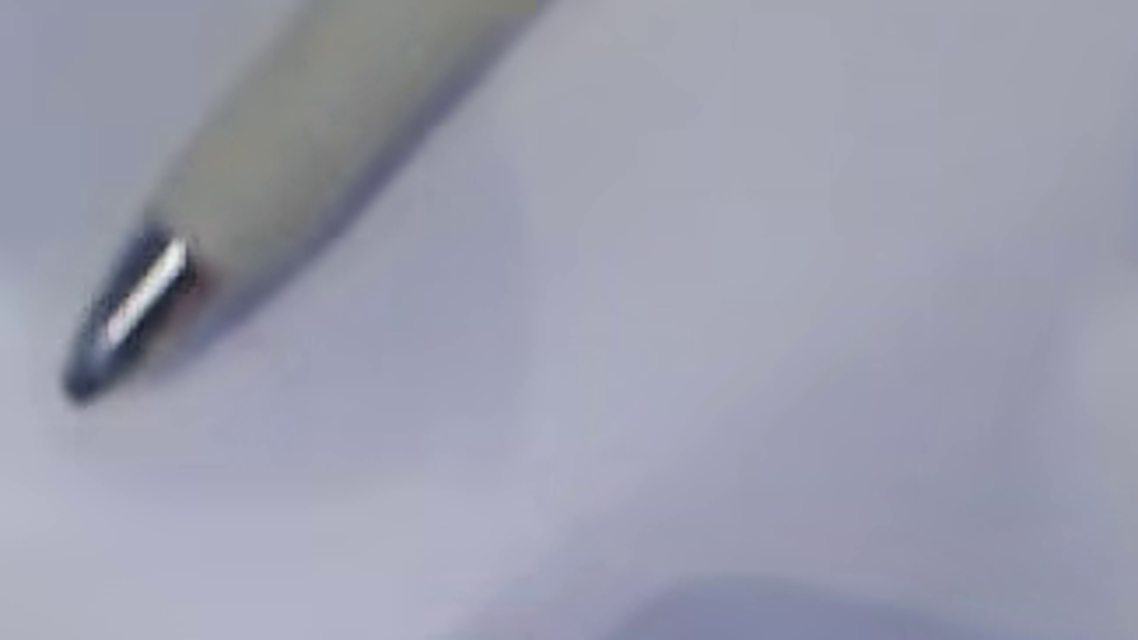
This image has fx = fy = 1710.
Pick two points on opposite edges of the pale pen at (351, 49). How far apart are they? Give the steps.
True size ≈ 1.5 cm
Edges: (298, 1), (436, 125)
Size in the image = √((436 - 298)² + (125 - 1)²) = 186 px
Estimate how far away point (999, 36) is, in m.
0.131
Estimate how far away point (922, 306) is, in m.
0.140
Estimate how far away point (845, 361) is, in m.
0.142
